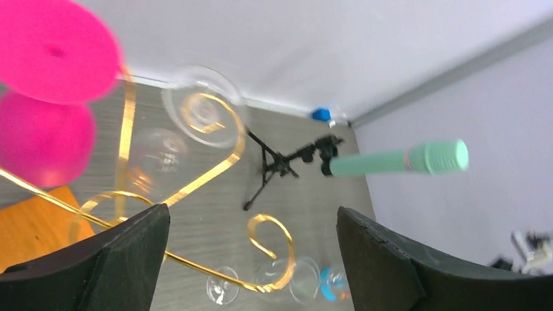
gripper to the pink bowl near (41, 131): go left or go right? left
Tell me how much farther the gripper must advance to line up with the pink bowl near (41, 131). I need it in cm. Digits only. 9
